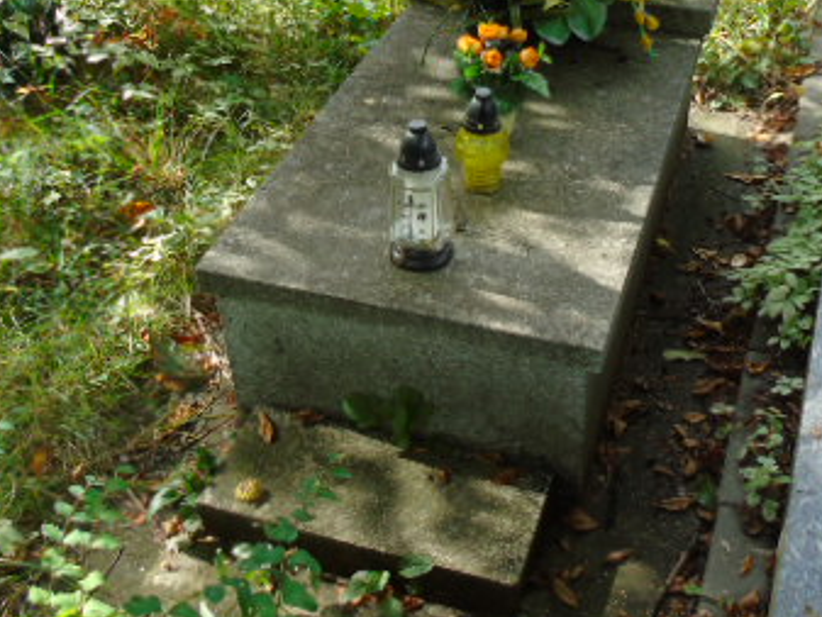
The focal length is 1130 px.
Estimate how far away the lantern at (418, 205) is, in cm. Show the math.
Edges: (422, 120), (421, 272)
Physical span ~ 25.9 cm
Span in the image = sqrt((422 - 421)**2 + (272 - 120)**2) = 152 px
Depth = focal length * physical span / span in the image = 1130 * 25.9 / 152 = 192.5 cm
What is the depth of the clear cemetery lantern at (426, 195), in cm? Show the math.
Edges: (424, 120), (420, 271)
Physical span ~ 25.7 cm
Span in the image = sqrt((424 - 420)**2 + (271 - 120)**2) = 151 px
Depth = focal length * physical span / span in the image = 1130 * 25.7 / 151 = 192.3 cm
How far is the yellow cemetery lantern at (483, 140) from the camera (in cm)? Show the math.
Edges: (485, 87), (479, 194)
Physical span ~ 18.8 cm
Span in the image = sqrt((485 - 479)**2 + (194 - 87)**2) = 107 px
Depth = focal length * physical span / span in the image = 1130 * 18.8 / 107 = 198.5 cm
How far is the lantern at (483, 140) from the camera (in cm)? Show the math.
Edges: (486, 87), (480, 194)
Physical span ~ 18.6 cm
Span in the image = sqrt((486 - 480)**2 + (194 - 87)**2) = 107 px
Depth = focal length * physical span / span in the image = 1130 * 18.6 / 107 = 196.4 cm
